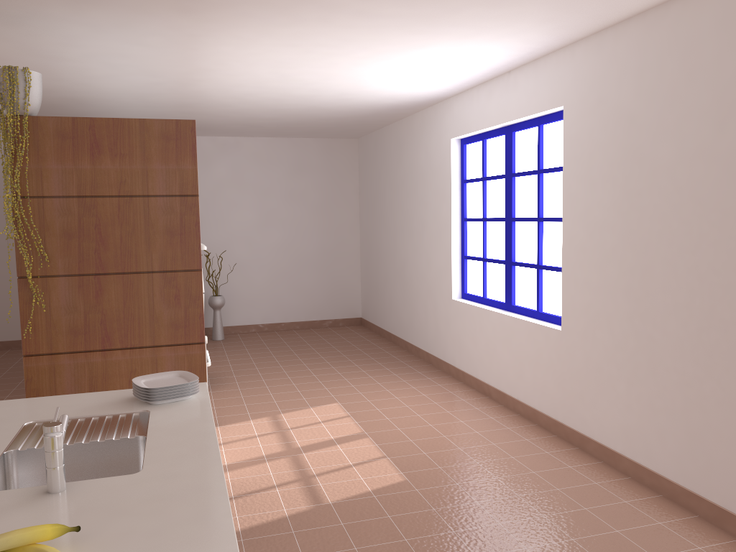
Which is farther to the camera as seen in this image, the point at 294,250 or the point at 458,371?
the point at 294,250

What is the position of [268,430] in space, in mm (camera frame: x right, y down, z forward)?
(-694, 1075, 4444)

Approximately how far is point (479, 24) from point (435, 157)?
100 inches

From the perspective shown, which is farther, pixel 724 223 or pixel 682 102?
pixel 682 102

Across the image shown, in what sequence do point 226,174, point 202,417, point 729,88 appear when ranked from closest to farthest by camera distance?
point 202,417 → point 729,88 → point 226,174

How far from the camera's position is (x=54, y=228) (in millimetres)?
3226

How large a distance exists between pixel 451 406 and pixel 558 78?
8.16 ft

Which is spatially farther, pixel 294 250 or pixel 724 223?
pixel 294 250

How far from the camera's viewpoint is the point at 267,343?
7534mm

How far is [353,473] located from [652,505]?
5.20ft

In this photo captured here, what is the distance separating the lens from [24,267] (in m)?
3.20

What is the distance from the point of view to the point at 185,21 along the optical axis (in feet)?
10.9

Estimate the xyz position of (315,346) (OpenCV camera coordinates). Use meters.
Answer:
(-0.60, 0.81, 7.27)

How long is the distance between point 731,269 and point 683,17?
1.23 meters

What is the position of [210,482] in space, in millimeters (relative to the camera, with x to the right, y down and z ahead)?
(-406, 532, 1642)

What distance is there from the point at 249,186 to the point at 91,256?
4.94 metres

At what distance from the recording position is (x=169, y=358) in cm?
344

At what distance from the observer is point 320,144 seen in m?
8.33

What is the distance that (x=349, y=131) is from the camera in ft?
25.2

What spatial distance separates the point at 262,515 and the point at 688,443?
84.0 inches

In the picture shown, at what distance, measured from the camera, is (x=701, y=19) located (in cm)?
294

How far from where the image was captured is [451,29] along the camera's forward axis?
355 cm

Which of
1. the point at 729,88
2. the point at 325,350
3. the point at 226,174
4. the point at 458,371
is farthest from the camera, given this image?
the point at 226,174
